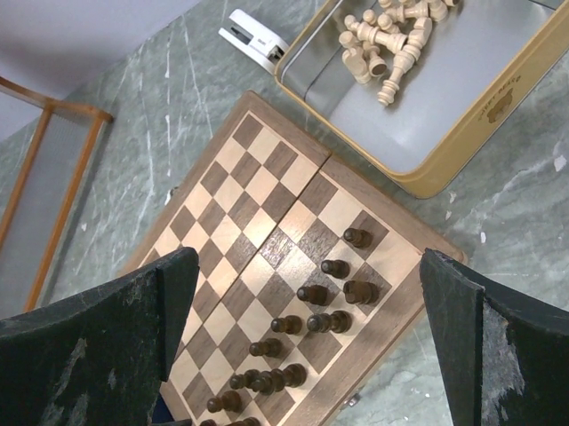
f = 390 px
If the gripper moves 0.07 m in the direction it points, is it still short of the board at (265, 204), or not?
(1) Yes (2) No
1
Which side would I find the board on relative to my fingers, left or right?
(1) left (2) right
1
